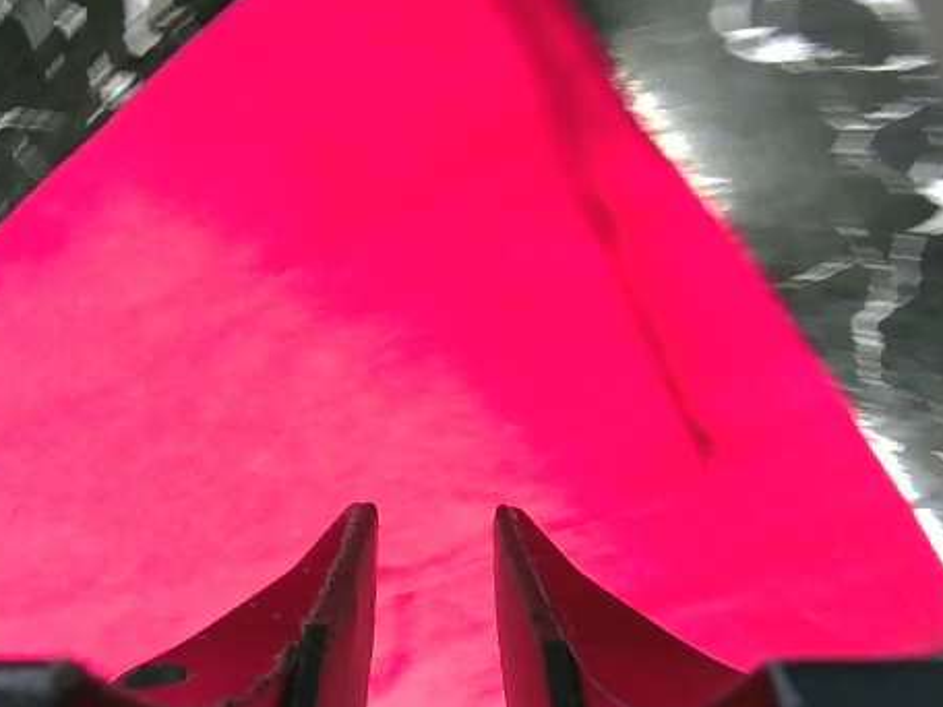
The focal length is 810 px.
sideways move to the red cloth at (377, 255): left 0.6 inches
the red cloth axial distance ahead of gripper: 3.1 inches
